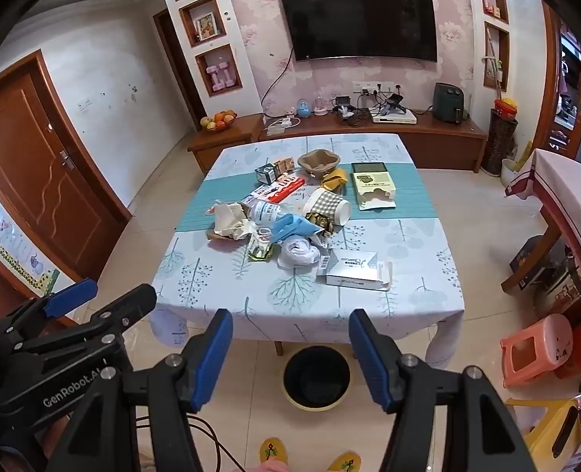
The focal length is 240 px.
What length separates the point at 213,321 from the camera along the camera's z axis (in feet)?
0.338

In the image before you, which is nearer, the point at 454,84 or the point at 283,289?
the point at 283,289

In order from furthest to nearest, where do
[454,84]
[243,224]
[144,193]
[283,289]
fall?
1. [144,193]
2. [454,84]
3. [243,224]
4. [283,289]

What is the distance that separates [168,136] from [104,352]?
3.234 metres

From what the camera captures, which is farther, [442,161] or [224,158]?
[442,161]

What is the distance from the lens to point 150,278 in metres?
1.393

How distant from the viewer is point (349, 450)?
0.612 meters

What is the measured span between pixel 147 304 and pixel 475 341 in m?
1.219

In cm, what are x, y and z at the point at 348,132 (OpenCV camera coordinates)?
(38.4, -68.9, 144.5)

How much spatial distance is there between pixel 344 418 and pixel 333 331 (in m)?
0.623

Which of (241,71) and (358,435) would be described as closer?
(358,435)

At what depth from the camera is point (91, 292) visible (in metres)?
0.149

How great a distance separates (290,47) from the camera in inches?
52.82

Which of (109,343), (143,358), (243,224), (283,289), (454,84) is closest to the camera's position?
(109,343)

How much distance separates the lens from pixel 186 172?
226.8 centimetres

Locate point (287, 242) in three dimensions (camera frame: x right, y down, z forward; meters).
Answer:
(-0.006, 0.011, 0.433)

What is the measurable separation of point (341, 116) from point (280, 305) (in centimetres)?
160.0

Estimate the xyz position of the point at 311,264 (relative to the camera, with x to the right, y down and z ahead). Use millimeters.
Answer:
(41, 55, 449)

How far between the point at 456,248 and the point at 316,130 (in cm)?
114.7

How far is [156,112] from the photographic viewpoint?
2.321 meters

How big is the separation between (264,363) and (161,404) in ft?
3.345

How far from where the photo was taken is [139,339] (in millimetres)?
1092

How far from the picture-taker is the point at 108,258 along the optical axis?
1.672 metres
